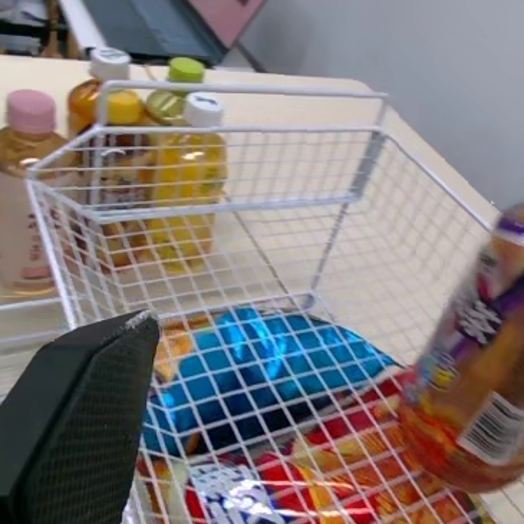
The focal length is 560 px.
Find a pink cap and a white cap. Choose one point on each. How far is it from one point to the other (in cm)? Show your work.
Pink cap: at (30, 108), depth ≈ 37.1 cm
White cap: at (111, 63), depth ≈ 44.8 cm
Offset across the image ≈ 6.5 cm
Depth offset = 44.8 - 37.1 = 7.7 cm
Distance = sqrt(offset across the image^2 + depth offset^2) = sqrt(6.5^2 + 7.7^2) = 10.1 cm
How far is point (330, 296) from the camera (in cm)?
54.0
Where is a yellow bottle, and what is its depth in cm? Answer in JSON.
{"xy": [190, 172], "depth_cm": 43.7}
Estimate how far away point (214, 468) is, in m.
0.301
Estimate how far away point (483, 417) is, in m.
0.235
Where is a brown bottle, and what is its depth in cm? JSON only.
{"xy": [481, 412], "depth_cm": 23.4}
